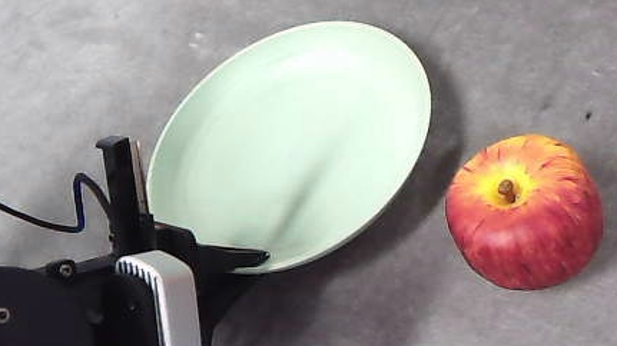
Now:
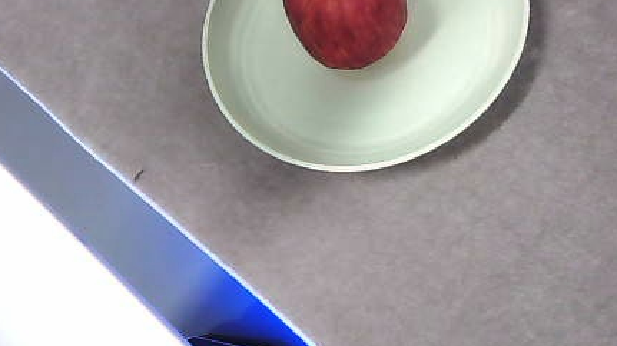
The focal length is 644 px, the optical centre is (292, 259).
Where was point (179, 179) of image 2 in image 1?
hidden
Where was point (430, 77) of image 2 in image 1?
[358, 188]
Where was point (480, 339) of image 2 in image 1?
out of view
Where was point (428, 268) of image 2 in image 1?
out of view
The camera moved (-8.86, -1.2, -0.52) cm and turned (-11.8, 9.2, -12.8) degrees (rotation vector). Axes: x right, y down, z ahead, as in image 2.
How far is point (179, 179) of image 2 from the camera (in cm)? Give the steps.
Same point in image 1: hidden, so can't triangulate
Estimated depth ≈ 42.7 cm
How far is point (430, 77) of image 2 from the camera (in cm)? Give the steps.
Same point in image 1: (358, 188)
Lens distortion: small
Without the rotation = (358, 188) rotated by (11.8, -9.2, 12.8) degrees = (285, 56)
Parallax in x = 285 − 430 = -145 px
Pixels from centre = 285 − 292 = -7 px
Depth = (focal length × move right − pixels from centre × move ahead) ÷ parallax = (644 × (-8.86) − (-7) × (-0.52)) ÷ (-145) = (-5705.84 − 3.64) ÷ (-145) = -5709.48 ÷ (-145) = 39.4 cm
